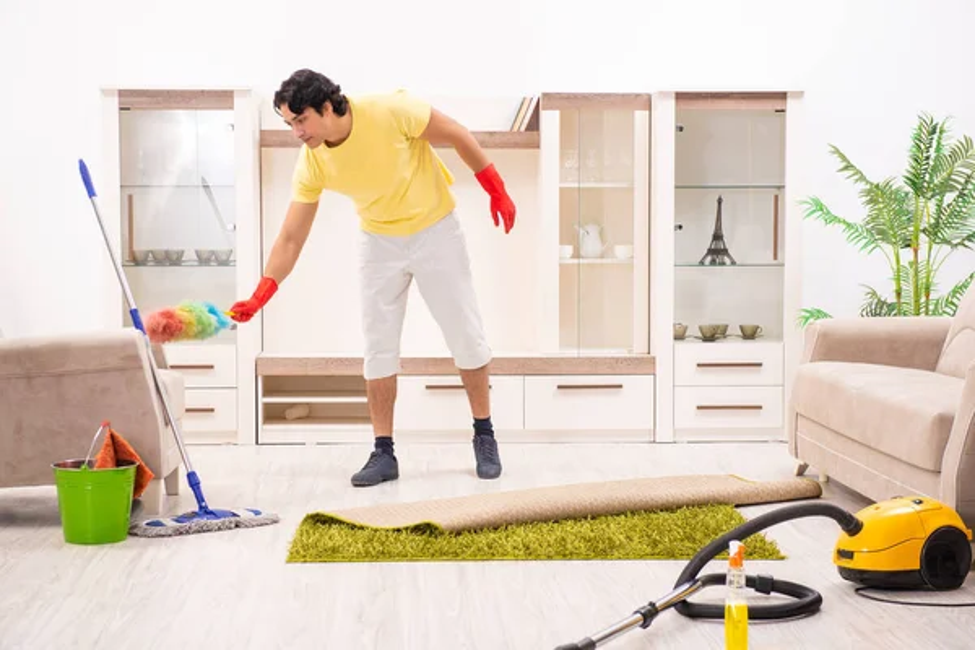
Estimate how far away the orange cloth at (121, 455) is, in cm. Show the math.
Edge pixels: (108, 424), (136, 499)
Physical size ≈ 22.4 cm
Apparent size = √((136 − 108)² + (499 − 424)²) = 80 px
Focal length ≈ 1150 px
Depth = focal length × physical size ÷ apparent size = 1150 × 22.4 ÷ 80 = 322.0 cm
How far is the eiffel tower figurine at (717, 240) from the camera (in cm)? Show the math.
Edge pixels: (718, 195), (733, 266)
Physical size ≈ 31.4 cm
Apparent size = √((733 − 718)² + (266 − 195)²) = 73 px
Depth = focal length × physical size ÷ apparent size = 1150 × 31.4 ÷ 73 = 494.7 cm
